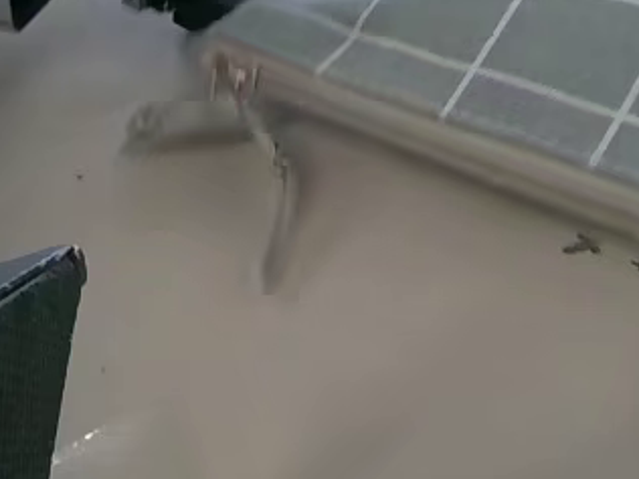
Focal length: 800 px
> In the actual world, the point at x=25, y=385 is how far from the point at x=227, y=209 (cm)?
Approximately 16.4 cm.
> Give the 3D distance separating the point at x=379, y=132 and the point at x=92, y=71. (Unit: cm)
Approximately 13.7 cm.
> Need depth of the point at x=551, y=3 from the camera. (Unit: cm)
Approximately 22.2 cm.
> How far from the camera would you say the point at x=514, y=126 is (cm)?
Approximately 21.0 cm.
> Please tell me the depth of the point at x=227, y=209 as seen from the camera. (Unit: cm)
Approximately 24.3 cm.
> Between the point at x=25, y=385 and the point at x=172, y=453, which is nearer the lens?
The point at x=25, y=385.
